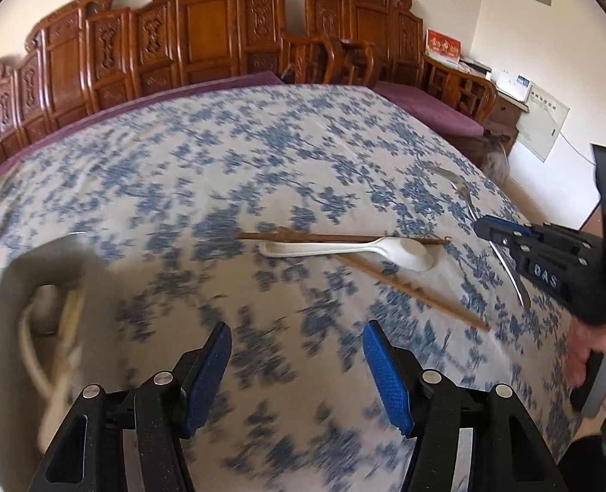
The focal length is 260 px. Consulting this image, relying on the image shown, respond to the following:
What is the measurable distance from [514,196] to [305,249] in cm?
181.0

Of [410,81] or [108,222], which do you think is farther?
[410,81]

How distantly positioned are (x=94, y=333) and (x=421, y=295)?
267 mm

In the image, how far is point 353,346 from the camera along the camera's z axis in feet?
0.55

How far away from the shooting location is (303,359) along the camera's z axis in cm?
16.1

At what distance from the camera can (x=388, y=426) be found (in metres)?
0.13

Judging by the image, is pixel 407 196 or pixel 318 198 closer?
pixel 318 198

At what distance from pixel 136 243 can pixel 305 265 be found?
159 mm

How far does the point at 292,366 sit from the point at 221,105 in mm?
472

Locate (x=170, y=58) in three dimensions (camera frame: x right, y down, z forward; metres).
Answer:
(-0.565, -0.825, 0.819)

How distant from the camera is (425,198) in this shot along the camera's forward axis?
0.946ft

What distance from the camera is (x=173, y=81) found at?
887 millimetres

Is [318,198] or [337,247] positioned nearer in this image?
[337,247]

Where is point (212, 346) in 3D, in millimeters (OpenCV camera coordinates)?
(-36, 39, 94)

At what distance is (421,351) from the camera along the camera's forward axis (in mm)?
167

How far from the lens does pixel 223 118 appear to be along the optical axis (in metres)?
0.40

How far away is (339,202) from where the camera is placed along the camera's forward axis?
26.6 centimetres
